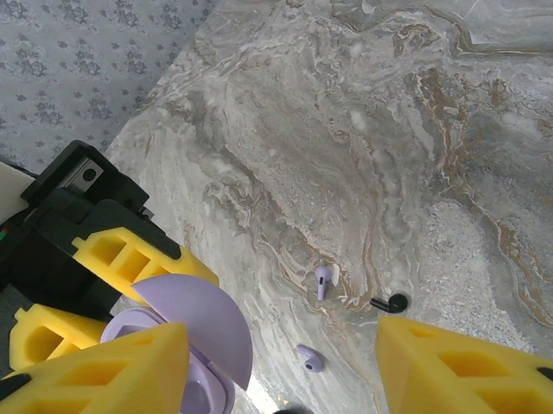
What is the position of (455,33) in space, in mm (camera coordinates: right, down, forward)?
(198, -194, 371)

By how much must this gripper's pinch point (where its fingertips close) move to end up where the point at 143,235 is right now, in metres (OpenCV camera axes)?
(-0.052, -0.025, 0.035)

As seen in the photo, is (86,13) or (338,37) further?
(86,13)

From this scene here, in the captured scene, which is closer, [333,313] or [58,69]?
[333,313]

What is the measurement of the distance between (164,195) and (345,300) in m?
0.32

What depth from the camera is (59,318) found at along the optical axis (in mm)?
116

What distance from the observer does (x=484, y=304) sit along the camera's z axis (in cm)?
26.5

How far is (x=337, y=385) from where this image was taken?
295 millimetres

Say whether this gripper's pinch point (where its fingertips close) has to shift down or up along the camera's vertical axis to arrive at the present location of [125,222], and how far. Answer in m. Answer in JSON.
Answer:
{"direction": "up", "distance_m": 0.029}

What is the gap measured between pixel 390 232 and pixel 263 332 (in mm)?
163

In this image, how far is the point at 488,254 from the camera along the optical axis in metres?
0.28

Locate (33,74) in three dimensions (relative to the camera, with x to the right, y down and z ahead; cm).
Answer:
(-41.6, -22.7, 56.9)

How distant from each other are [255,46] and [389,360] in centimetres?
55.2

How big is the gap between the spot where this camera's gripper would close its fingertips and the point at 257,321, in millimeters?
278

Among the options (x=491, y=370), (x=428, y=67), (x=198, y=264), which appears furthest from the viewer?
(x=428, y=67)

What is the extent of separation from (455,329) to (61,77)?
2.315 feet

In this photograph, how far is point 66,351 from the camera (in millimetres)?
114

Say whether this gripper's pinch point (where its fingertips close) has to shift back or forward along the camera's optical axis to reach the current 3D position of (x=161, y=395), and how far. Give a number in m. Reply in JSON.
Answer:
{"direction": "back", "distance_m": 0.019}

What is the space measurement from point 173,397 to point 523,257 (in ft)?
0.94

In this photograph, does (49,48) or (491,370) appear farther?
(49,48)

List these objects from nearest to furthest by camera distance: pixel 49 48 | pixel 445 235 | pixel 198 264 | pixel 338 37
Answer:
pixel 198 264, pixel 445 235, pixel 338 37, pixel 49 48

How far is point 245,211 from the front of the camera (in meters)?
0.42

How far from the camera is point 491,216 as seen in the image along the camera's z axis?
286mm

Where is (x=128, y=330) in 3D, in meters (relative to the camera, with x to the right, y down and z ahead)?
(-0.049, 0.041, 0.110)

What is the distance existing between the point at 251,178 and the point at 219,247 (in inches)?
3.80

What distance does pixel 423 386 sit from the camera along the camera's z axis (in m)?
0.07

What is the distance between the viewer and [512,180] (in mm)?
288
